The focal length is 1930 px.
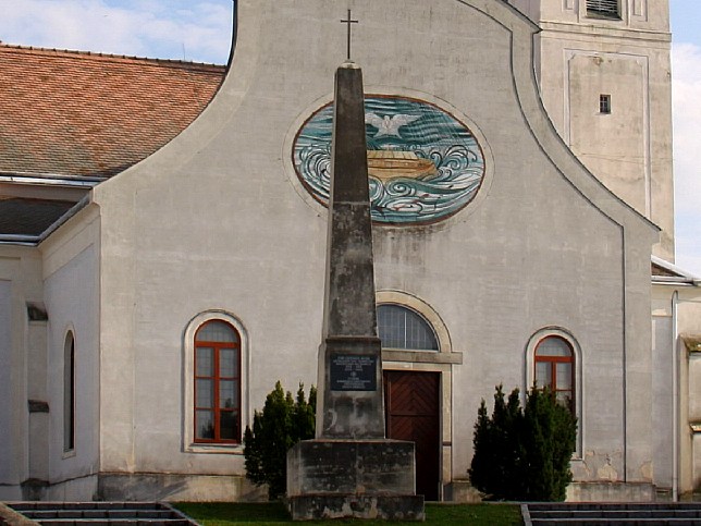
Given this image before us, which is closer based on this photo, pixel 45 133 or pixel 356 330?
pixel 356 330

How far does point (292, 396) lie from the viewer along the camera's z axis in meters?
37.0

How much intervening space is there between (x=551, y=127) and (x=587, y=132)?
46.3 ft

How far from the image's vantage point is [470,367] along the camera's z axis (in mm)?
38844

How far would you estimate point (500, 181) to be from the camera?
130 ft

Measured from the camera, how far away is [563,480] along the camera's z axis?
3703 cm

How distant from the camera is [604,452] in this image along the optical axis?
129 feet

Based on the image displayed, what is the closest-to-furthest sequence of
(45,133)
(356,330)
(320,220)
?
(356,330) < (320,220) < (45,133)

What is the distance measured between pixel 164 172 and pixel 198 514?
8.32 m

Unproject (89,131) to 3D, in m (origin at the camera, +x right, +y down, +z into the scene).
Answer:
(-6.17, -3.12, 45.75)

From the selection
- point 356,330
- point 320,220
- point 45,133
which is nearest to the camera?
point 356,330

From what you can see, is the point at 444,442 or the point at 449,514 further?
the point at 444,442

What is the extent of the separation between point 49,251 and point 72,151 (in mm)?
4462

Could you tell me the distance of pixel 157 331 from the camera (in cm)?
3694

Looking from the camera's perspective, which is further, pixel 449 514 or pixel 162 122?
pixel 162 122

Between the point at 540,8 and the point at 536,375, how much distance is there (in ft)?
56.3

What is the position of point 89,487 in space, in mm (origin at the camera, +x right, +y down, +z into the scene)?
(-4936, 4246, 36625)

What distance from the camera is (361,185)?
1272 inches

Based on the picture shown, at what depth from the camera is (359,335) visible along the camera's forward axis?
1241 inches

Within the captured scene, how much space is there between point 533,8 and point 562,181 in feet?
49.7

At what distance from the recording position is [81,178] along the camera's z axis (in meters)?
43.7

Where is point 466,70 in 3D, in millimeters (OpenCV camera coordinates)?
(2390, -3972, 39875)

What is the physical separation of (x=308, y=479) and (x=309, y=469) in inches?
6.1
